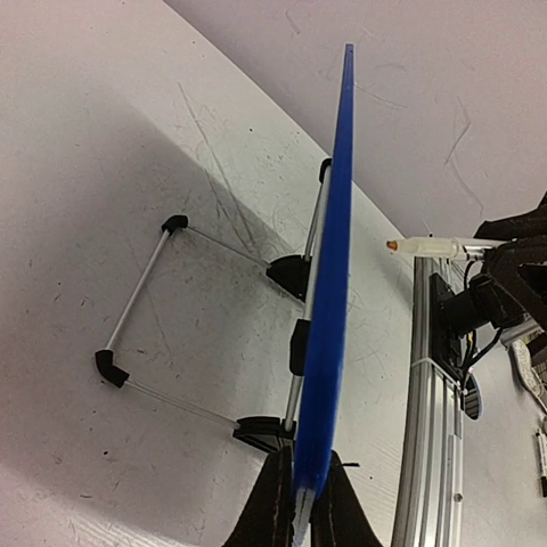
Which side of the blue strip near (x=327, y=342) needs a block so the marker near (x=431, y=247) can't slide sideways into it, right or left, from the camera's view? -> right
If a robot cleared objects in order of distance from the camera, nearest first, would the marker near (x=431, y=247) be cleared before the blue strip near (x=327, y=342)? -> no
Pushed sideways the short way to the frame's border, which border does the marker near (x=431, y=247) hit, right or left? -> right
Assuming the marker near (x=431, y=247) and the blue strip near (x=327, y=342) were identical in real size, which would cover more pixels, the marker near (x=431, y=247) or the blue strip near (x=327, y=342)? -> the blue strip
